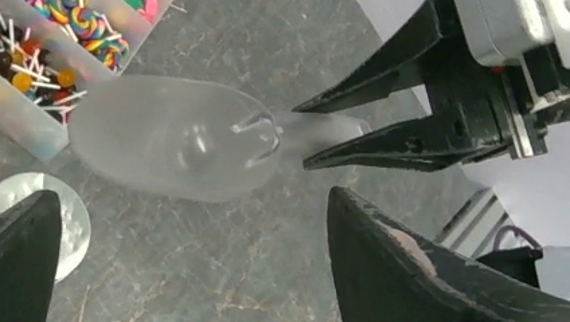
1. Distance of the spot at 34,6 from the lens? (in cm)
The spot at 34,6 sits about 42.1 cm away.
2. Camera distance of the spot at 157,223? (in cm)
The camera is 48.5 cm from the spot at 157,223.
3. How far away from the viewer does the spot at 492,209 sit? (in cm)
I'd say 89.1 cm.
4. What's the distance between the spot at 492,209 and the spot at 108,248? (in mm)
Just about 620 mm.
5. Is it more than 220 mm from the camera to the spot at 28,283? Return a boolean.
False
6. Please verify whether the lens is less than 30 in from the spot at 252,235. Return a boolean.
True
